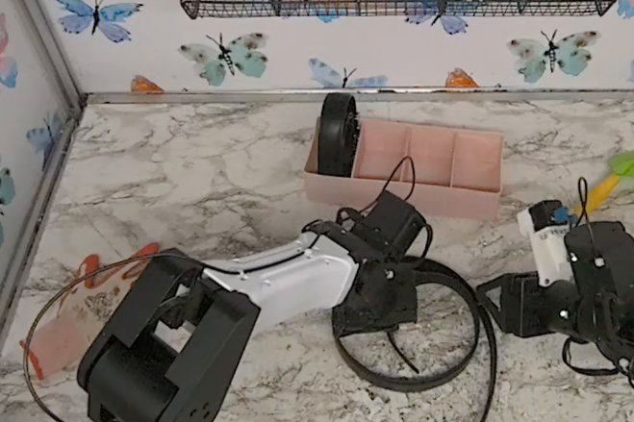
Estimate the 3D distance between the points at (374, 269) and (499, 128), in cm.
53.7
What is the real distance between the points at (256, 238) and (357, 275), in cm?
38.6
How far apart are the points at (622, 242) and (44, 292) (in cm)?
76.8
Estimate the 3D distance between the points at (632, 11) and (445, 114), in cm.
34.1
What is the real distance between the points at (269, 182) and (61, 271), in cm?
32.1
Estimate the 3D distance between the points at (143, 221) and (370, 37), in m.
0.466
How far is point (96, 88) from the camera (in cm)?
126.9
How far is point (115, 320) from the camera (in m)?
0.535
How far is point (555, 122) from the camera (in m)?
1.202
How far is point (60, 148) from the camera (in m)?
1.224
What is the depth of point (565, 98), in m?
1.249
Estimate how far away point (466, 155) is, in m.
1.149
